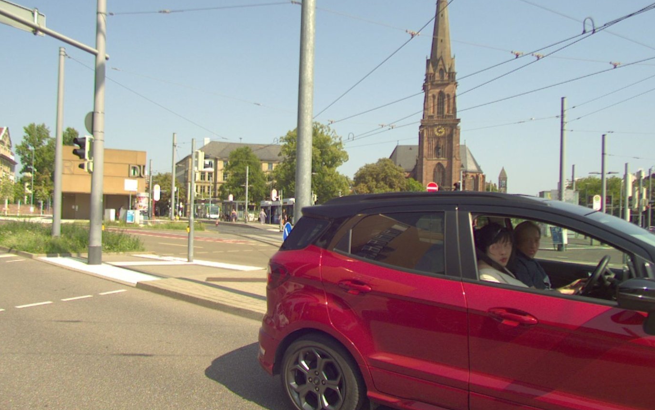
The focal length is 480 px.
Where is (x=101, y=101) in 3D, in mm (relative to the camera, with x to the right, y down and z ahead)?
(-5750, -2561, 11623)

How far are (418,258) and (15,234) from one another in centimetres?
1902

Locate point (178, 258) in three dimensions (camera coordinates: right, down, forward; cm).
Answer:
(-498, 172, 1549)

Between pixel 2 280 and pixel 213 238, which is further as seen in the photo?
pixel 213 238

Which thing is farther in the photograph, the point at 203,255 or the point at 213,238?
the point at 213,238

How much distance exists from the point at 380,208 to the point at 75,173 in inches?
2033

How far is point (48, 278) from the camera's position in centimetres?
940

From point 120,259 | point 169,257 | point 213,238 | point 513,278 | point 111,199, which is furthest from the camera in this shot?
point 111,199

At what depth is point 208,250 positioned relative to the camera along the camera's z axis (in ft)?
61.2

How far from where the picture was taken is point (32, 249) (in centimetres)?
1305

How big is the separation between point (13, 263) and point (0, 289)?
440 cm

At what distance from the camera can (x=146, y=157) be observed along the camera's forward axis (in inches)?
1991

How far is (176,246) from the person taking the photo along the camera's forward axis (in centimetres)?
2037

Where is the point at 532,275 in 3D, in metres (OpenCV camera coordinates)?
(1.48, 0.50, 3.66)

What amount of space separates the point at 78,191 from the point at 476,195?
51632 millimetres

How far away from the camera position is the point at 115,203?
52.7m

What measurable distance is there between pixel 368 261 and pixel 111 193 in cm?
5052

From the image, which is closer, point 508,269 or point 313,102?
point 508,269

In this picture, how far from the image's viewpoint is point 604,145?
34.3m

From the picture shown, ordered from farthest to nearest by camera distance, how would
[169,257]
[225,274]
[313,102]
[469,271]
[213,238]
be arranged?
[213,238] > [169,257] > [225,274] > [313,102] > [469,271]

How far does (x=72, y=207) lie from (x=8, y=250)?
41.1m

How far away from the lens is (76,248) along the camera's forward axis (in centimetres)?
1401

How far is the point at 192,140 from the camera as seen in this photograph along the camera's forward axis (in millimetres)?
13437
